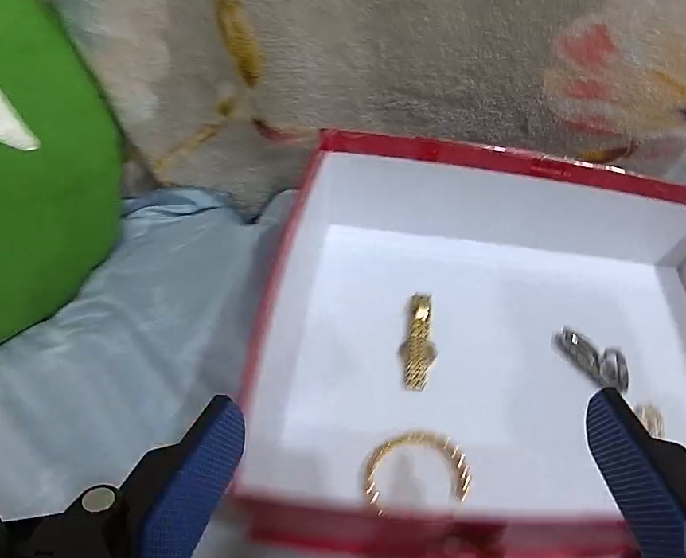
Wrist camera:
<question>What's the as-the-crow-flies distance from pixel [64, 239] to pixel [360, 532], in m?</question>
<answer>~0.287 meters</answer>
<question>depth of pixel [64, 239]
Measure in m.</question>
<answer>~0.325 meters</answer>
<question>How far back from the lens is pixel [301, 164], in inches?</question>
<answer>~15.0 inches</answer>
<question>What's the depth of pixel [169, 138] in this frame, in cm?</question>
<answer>~37.5 centimeters</answer>
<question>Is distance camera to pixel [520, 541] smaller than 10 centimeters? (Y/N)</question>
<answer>N</answer>
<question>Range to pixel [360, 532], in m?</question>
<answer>~0.192 meters</answer>
